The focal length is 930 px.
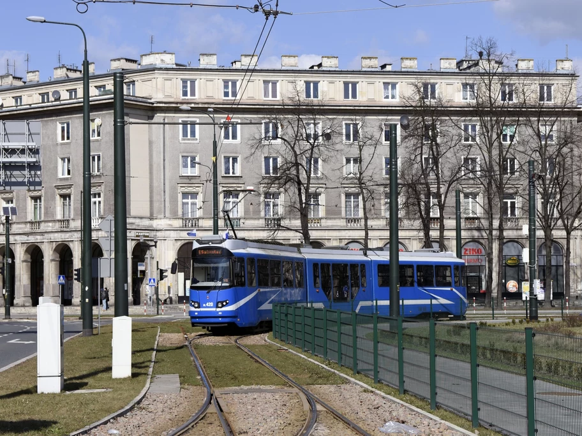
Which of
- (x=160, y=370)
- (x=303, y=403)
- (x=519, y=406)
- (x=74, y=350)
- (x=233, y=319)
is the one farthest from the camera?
(x=233, y=319)

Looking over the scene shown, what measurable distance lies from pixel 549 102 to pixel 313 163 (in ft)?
69.2

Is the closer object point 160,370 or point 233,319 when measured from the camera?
point 160,370

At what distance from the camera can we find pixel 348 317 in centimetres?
1843

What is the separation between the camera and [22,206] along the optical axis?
7204cm

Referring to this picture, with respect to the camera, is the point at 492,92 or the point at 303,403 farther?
the point at 492,92

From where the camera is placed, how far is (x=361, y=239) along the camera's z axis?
2749 inches

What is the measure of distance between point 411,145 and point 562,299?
23468 mm

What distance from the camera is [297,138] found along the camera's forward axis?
5375 centimetres

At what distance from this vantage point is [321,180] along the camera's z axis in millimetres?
71291

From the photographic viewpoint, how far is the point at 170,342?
28.2 meters

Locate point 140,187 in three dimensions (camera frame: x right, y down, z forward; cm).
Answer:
(-1109, -224, 6894)

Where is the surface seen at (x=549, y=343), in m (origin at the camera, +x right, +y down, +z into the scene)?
(2.70, 1.31, 9.71)

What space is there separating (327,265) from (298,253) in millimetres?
1833

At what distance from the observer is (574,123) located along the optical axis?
230ft

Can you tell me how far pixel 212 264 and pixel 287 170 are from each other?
2250 cm

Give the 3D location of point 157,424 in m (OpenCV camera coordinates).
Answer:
(-1.75, 2.70, 12.22)

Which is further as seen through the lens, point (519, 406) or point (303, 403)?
point (303, 403)

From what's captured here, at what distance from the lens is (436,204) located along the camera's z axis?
194ft

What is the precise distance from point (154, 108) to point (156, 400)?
56.9m

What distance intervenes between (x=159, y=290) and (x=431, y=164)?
2244cm

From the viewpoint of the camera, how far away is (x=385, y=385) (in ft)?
52.9

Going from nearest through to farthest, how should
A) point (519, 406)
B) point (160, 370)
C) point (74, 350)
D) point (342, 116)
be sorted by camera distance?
point (519, 406) < point (160, 370) < point (74, 350) < point (342, 116)
